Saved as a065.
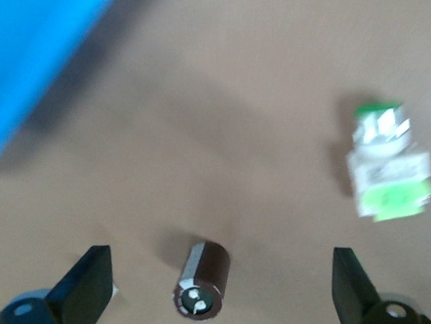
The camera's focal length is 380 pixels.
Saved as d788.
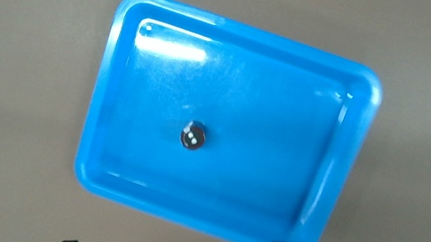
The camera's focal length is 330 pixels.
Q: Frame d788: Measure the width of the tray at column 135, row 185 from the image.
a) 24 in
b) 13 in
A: b
